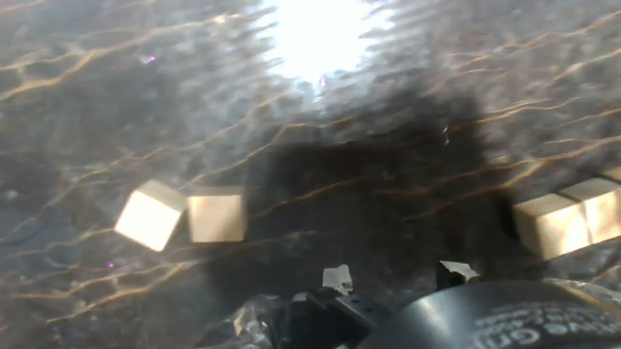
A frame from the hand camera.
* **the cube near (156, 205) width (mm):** 31
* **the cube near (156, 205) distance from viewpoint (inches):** 10
